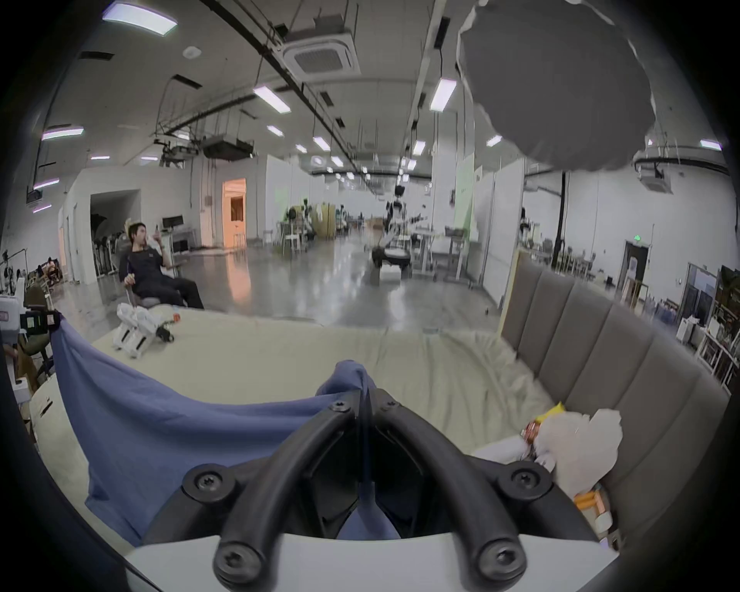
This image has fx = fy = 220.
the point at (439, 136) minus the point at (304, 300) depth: 6.4 ft
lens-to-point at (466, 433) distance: 1.4 ft
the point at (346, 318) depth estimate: 7.0 ft
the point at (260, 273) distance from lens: 11.7 ft
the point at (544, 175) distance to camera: 17.7 ft
